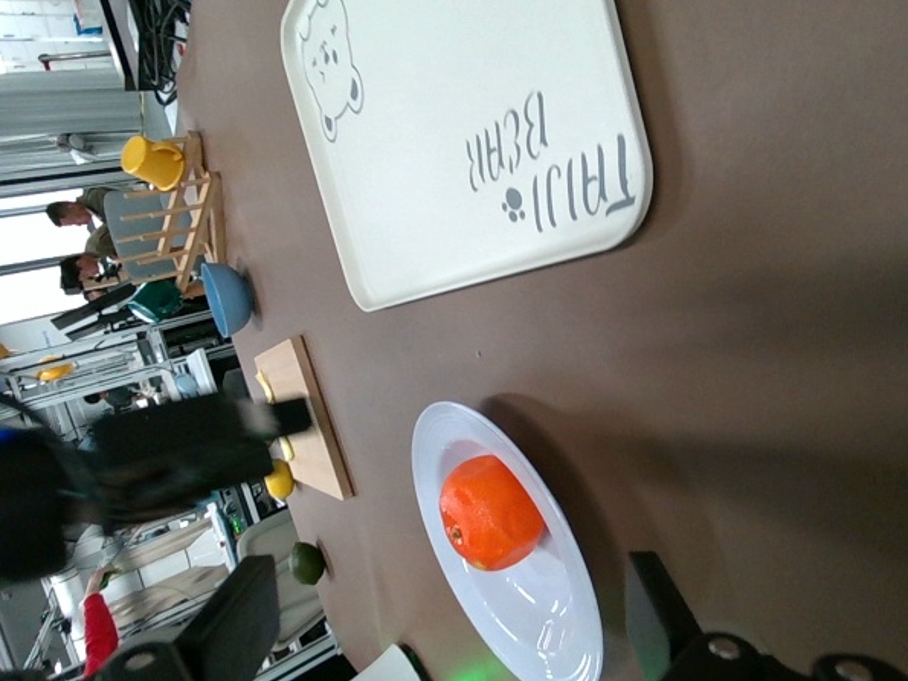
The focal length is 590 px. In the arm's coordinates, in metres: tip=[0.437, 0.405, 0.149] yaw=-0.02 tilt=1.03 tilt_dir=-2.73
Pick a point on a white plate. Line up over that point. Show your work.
White plate: pixel (534, 611)
Going straight down, the gripper lands at: (770, 394)
Offset right in the picture ≈ -0.126 m
Offset up in the picture ≈ -0.254 m
Picture right, in the arm's axes = (cos(yaw), sin(yaw)) = (cos(-0.02), sin(-0.02)) = (1.000, -0.020)
Picture up, in the arm's axes = (-sin(yaw), cos(yaw)) = (0.020, 1.000)
Move = offset right * picture right + offset up * picture up = -0.126 * (1.000, -0.020) + (-0.254) * (0.020, 1.000) = (-0.131, -0.251) m
Target = tip + move = (0.437, 0.405) + (-0.131, -0.251) = (0.306, 0.154) m
Distance to move = sqrt((-0.131)^2 + (-0.251)^2) = 0.283 m
Already lined up (within 0.02 m)? 0.283 >= 0.02, so no
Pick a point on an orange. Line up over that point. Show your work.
Orange: pixel (493, 519)
Going straight down, the gripper lands at: (770, 394)
Offset right in the picture ≈ -0.127 m
Offset up in the picture ≈ -0.142 m
Picture right, in the arm's axes = (cos(yaw), sin(yaw)) = (cos(-0.02), sin(-0.02)) = (1.000, -0.020)
Picture up, in the arm's axes = (-sin(yaw), cos(yaw)) = (0.020, 1.000)
Move = offset right * picture right + offset up * picture up = -0.127 * (1.000, -0.020) + (-0.142) * (0.020, 1.000) = (-0.130, -0.139) m
Target = tip + move = (0.437, 0.405) + (-0.130, -0.139) = (0.307, 0.266) m
Distance to move = sqrt((-0.130)^2 + (-0.139)^2) = 0.190 m
Already lined up (within 0.02 m)? 0.190 >= 0.02, so no
